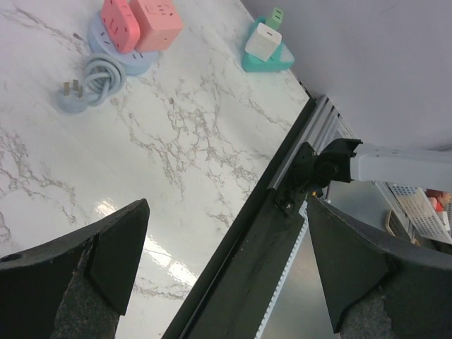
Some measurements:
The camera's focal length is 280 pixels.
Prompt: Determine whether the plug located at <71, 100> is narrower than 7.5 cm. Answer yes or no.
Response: yes

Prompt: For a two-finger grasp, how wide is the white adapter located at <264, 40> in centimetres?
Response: around 6 cm

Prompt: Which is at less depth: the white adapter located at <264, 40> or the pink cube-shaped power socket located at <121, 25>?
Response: the pink cube-shaped power socket

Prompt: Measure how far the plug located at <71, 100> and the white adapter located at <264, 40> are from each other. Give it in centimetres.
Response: around 38 cm

